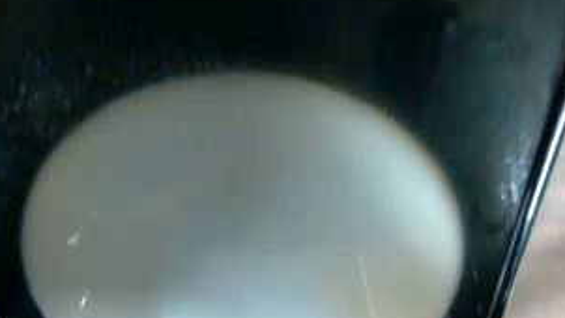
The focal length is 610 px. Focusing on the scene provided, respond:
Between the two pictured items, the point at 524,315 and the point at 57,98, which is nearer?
the point at 57,98

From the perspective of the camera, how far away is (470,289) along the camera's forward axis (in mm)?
80

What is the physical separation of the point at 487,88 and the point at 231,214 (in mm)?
32

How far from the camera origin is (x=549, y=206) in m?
0.147

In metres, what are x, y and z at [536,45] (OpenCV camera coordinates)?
(0.027, -0.012, 0.066)

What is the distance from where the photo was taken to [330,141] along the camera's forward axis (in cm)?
6.8

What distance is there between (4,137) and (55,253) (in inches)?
0.59

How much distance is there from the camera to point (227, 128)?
0.067 meters

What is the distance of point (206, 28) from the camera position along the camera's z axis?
6.5cm

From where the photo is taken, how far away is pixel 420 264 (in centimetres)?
7.5

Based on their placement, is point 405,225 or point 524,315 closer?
point 405,225

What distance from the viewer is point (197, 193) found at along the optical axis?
0.069m

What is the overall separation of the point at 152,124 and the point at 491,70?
38 mm

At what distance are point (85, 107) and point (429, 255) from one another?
4.4 cm

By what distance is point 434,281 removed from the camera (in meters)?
0.076

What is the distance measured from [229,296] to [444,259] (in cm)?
2.7

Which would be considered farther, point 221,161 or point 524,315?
point 524,315

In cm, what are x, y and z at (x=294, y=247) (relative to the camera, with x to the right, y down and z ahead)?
(0.1, 1.1, 7.3)

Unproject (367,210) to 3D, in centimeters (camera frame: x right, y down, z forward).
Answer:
(1.0, 0.6, 7.1)

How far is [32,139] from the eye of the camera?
2.69 inches
